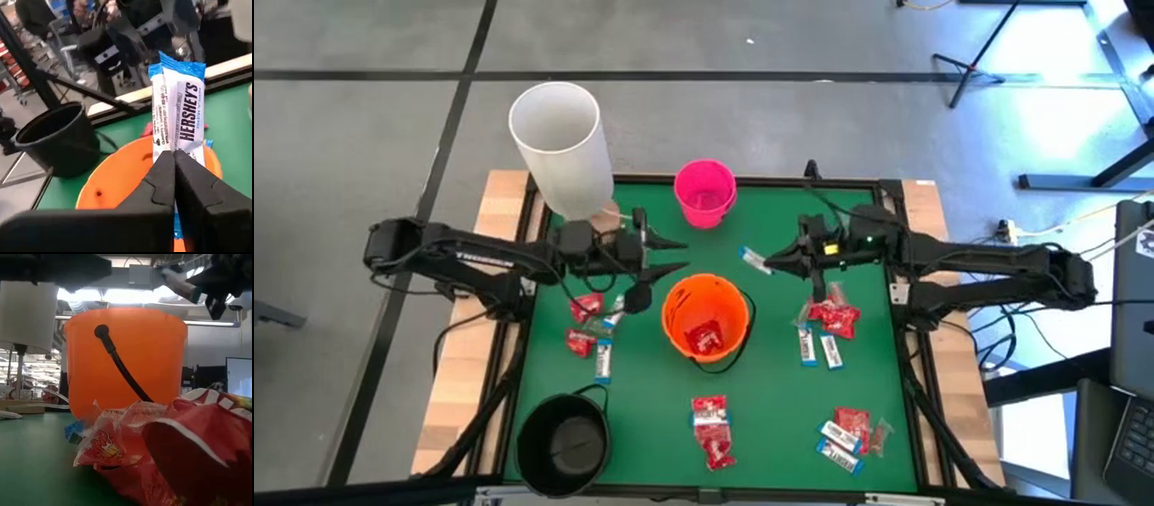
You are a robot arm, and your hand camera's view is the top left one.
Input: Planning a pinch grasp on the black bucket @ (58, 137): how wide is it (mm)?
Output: Approximately 147 mm.
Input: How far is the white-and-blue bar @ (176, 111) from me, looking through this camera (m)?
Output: Approximately 0.121 m.
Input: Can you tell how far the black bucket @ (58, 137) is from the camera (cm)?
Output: Approximately 47.0 cm.
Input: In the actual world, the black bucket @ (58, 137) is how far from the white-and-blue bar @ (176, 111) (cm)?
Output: Approximately 40.6 cm.
